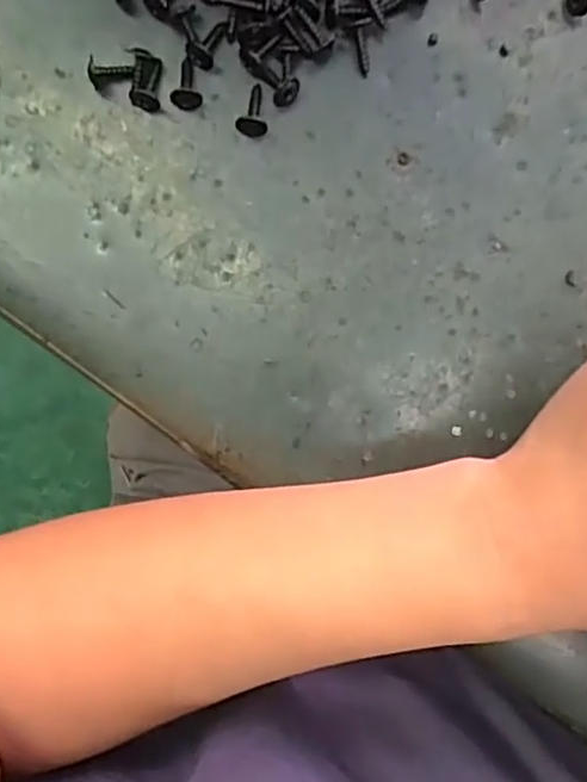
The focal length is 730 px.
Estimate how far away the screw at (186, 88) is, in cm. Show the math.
Endpoints: (183, 59), (196, 109)
True span ≈ 2.2 cm
Span in the image = √((196 - 183)² + (109 - 59)²) = 52 px
Depth = focal length × true span / span in the image = 730 × 2.2 / 52 = 30.9 cm
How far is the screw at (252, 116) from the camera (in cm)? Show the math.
Endpoints: (253, 85), (261, 136)
True span ≈ 2.2 cm
Span in the image = √((261 - 253)² + (136 - 85)²) = 52 px
Depth = focal length × true span / span in the image = 730 × 2.2 / 52 = 30.9 cm
